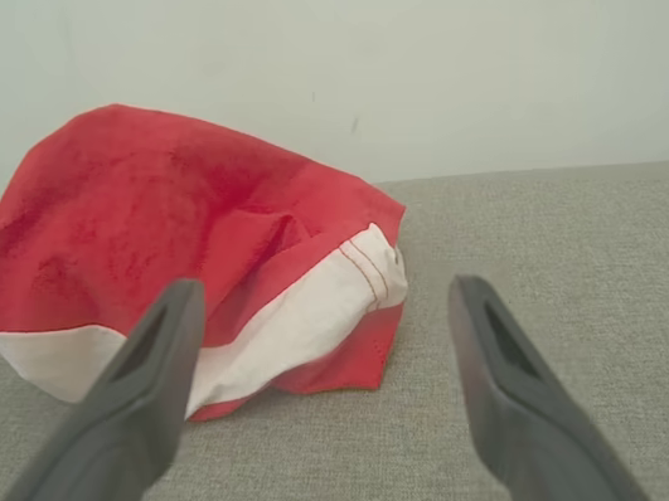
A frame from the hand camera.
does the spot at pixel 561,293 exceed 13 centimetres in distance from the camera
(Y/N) Y
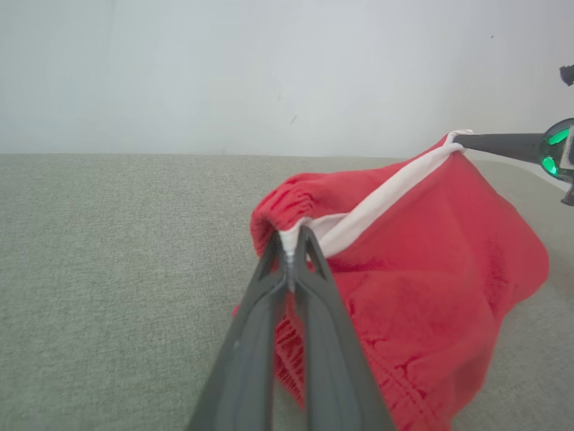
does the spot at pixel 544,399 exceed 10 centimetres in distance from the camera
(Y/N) Y
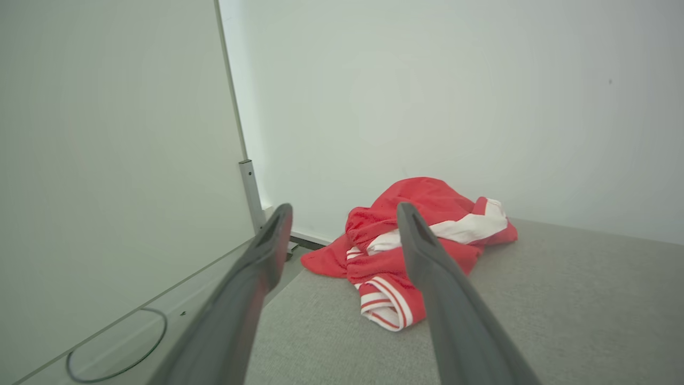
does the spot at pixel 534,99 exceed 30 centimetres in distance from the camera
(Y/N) Y
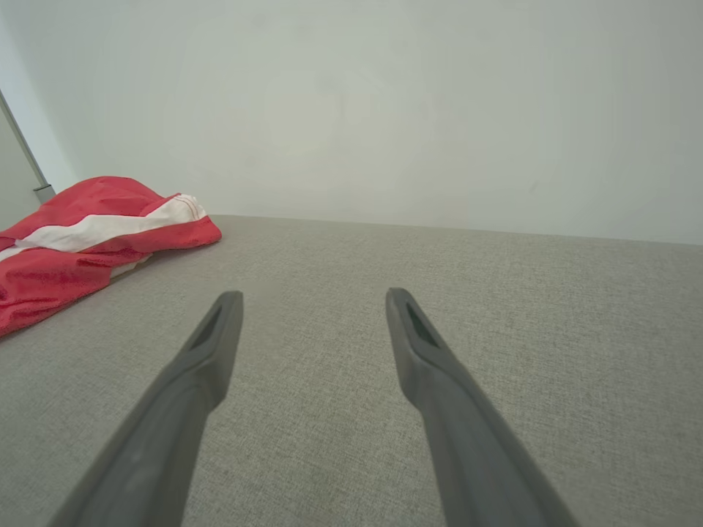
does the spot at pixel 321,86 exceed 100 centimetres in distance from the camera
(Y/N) N
